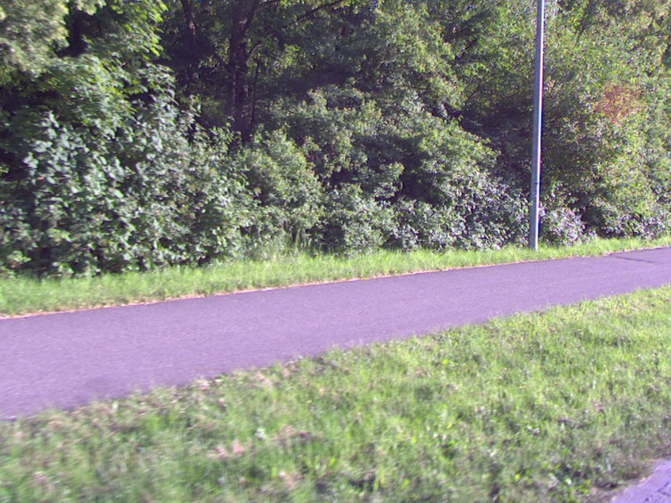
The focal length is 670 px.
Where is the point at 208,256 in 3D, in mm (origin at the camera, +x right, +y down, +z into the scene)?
(-1950, 72, 10082)

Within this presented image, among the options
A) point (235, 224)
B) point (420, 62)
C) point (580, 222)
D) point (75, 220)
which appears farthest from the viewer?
point (580, 222)

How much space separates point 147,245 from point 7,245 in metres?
1.84

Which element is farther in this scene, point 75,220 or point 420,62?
point 420,62

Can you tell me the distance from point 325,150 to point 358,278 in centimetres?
393

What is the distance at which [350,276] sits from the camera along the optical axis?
10238 millimetres

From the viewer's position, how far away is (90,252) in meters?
8.77

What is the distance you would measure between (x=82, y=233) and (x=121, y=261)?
2.03ft

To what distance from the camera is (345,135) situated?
1222cm

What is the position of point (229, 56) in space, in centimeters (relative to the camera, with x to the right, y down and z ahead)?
(-310, -546, 1880)

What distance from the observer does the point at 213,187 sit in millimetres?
9969

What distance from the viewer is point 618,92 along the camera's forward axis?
673 inches

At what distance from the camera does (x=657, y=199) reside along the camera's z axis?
19.8m

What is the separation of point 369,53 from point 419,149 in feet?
12.5

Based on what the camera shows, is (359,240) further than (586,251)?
No

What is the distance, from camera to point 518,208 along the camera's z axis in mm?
14560

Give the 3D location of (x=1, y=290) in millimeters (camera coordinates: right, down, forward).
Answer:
(-3783, 432, 7345)

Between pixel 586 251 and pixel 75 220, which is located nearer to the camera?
pixel 75 220

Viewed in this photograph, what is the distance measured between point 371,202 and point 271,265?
3.06 m

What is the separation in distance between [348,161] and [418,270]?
7.86 feet

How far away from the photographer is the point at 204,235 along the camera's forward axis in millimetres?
10081

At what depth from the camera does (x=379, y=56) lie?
1514 centimetres

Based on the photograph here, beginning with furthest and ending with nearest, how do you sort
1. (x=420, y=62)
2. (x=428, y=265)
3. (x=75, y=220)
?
(x=420, y=62) > (x=428, y=265) > (x=75, y=220)
